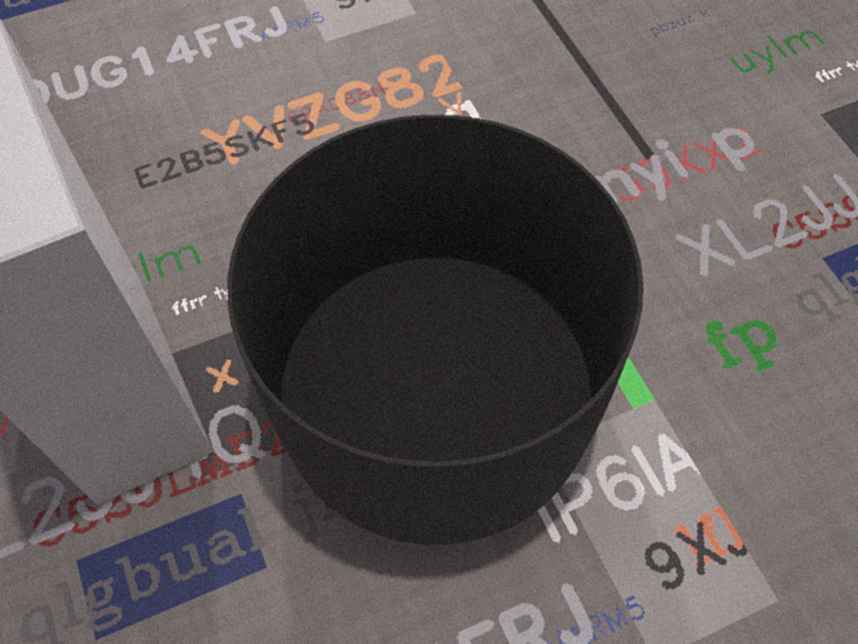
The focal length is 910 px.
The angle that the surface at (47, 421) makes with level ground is 90°.
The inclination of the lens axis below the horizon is 60°.
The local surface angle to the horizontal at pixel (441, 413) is 0°.
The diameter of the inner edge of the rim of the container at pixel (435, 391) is 4.3 in.
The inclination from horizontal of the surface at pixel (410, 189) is 88°.
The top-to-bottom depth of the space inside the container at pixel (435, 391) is 2.8 in.
